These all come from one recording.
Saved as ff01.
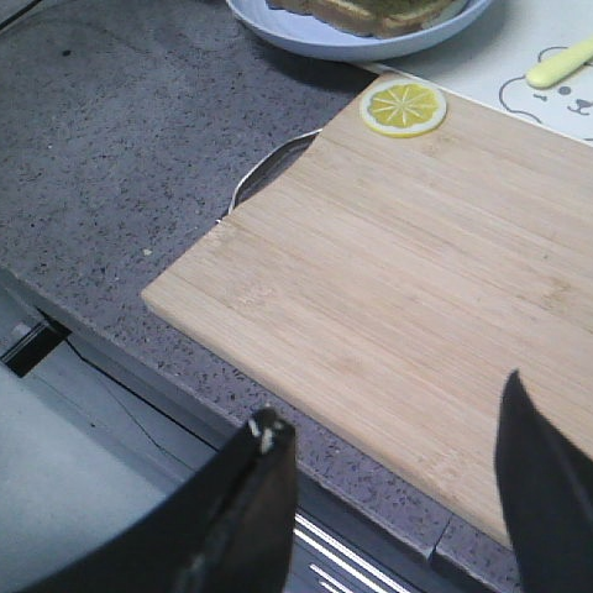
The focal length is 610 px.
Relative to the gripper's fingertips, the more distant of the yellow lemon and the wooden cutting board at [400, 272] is the yellow lemon.
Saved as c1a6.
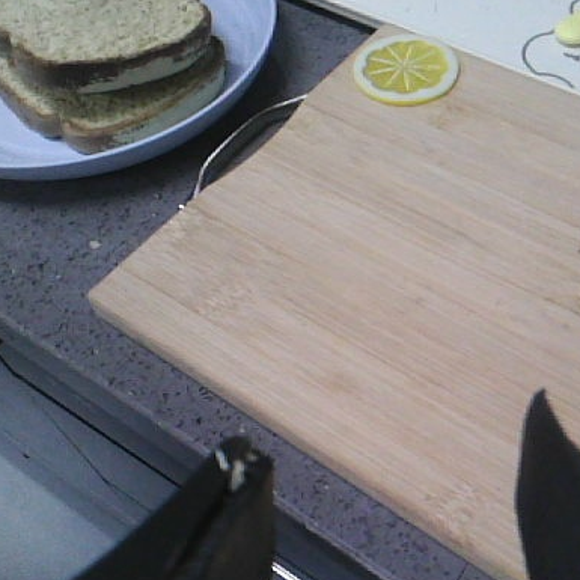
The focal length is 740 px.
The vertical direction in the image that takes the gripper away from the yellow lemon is down.
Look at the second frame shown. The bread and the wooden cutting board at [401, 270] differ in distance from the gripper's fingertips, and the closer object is the wooden cutting board.
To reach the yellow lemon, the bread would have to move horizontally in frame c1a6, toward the right.
